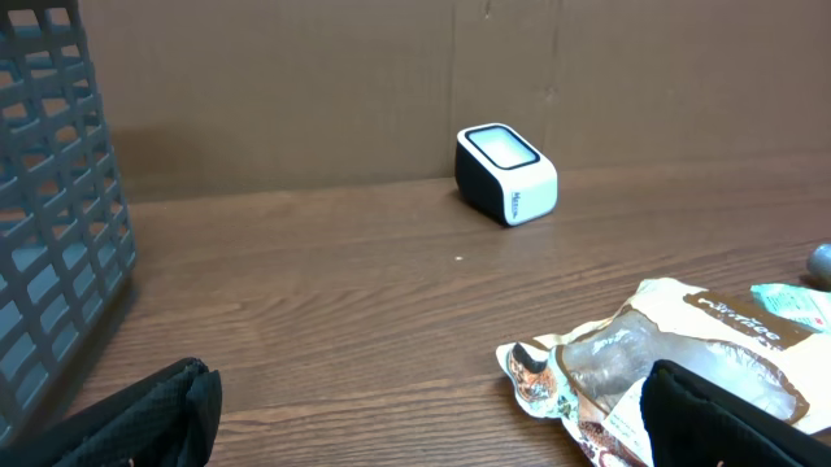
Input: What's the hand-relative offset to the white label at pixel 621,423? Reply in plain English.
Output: Estimate: 0.118 meters to the right, 0.132 meters down and 0.099 meters forward.
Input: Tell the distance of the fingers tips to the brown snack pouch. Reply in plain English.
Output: I estimate 0.217 meters.
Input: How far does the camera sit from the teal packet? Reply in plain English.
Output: Roughly 0.328 meters.
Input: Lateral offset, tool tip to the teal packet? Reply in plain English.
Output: It comes to 0.299 meters to the right.
